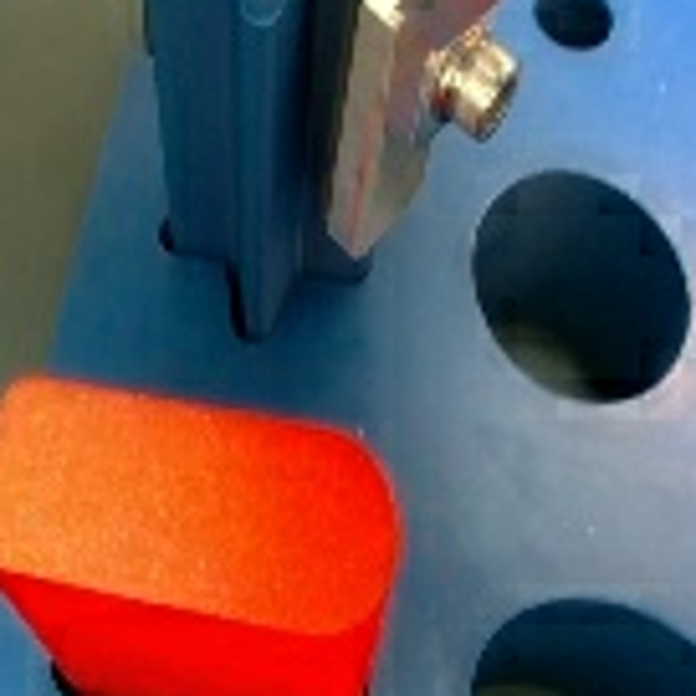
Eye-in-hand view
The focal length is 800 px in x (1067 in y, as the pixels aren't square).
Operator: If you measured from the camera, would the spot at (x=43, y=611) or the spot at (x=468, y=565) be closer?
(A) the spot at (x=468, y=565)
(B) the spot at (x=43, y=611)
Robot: B
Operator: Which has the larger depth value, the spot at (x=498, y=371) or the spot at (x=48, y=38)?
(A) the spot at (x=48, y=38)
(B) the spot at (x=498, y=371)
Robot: A
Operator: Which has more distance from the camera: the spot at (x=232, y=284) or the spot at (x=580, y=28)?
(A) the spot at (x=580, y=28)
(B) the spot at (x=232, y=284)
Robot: A
